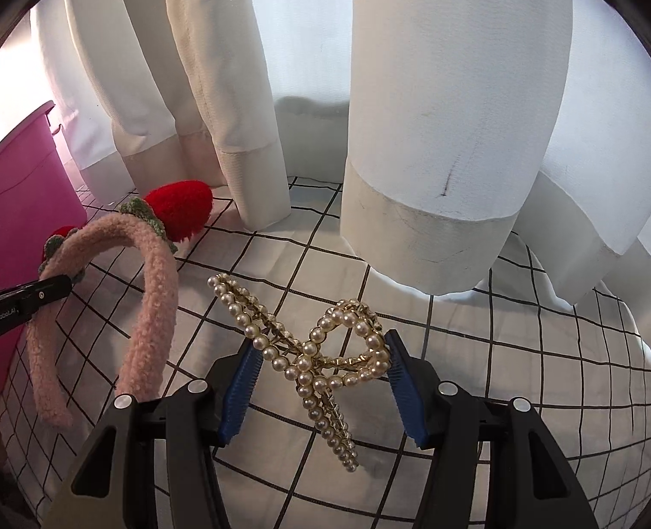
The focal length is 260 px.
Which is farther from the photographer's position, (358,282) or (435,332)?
(358,282)

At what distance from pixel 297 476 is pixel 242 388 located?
64mm

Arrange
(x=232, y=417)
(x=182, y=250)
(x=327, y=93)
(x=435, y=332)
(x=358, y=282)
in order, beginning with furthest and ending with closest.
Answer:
(x=327, y=93) → (x=182, y=250) → (x=358, y=282) → (x=435, y=332) → (x=232, y=417)

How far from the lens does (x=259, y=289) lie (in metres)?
0.164

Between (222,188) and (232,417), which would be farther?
(222,188)

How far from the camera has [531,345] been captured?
12.7cm

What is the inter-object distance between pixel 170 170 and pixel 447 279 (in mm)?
274

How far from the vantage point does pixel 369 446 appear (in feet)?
0.346

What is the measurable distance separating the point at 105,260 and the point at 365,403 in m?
0.258

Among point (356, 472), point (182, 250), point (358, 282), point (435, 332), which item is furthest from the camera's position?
point (182, 250)

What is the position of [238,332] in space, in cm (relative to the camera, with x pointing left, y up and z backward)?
(5.1, -4.0, -14.5)

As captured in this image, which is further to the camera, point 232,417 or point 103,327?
point 103,327

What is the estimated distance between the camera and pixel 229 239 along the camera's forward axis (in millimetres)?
194

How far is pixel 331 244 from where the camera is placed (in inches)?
7.33

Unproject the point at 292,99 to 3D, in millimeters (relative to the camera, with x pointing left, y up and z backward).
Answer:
(33, 166, -227)

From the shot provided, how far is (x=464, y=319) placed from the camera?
145 millimetres

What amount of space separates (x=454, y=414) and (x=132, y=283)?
0.749 feet

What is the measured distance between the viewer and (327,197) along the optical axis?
218mm

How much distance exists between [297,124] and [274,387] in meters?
0.233

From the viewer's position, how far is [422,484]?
8.9 centimetres

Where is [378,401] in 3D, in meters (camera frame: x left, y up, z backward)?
(-0.027, -0.069, -0.120)

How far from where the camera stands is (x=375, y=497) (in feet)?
0.288

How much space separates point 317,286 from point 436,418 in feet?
0.371
